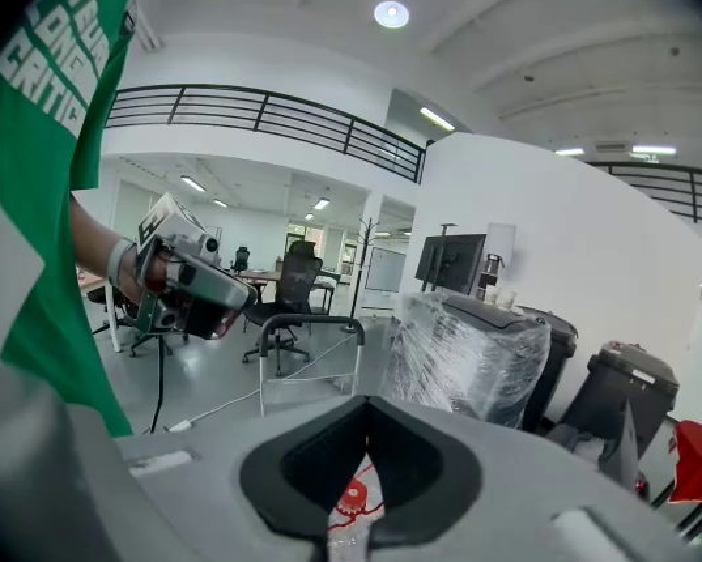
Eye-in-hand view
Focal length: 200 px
Prompt: The spot at pixel (332, 366) — depth?
Response: 1.93 metres.

Prompt: How far away does the spot at pixel (528, 218) sit from the point where this was shot?
Response: 1.62 metres.

Prompt: The spot at pixel (269, 186) — depth?
Response: 4.34 metres.

Prompt: How far off is the spot at pixel (540, 282) from whoever took this picture?
Response: 1.44 metres.

Prompt: What's nearer the camera in this picture, the spot at pixel (272, 341) or the spot at pixel (301, 229)?
Response: The spot at pixel (272, 341).

